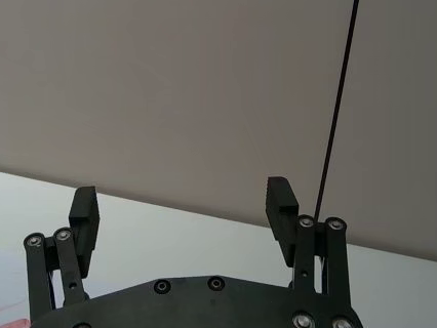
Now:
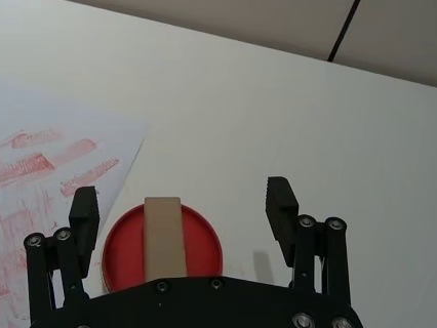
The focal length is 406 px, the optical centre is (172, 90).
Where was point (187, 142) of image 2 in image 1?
hidden
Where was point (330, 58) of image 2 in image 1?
hidden
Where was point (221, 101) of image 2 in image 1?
hidden
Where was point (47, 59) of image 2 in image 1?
hidden
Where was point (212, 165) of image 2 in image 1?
out of view
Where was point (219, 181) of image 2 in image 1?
out of view
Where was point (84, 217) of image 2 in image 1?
on the gripper
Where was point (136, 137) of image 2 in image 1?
hidden
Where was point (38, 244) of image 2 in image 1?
on the gripper
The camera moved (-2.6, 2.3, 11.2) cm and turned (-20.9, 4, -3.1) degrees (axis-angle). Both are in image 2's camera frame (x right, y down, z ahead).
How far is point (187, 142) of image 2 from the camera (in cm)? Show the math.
In image 1: hidden, so can't triangulate
Depth by eye ~ 28.8 cm
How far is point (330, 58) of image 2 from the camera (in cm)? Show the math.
In image 1: hidden, so can't triangulate
Depth by eye ~ 36.3 cm
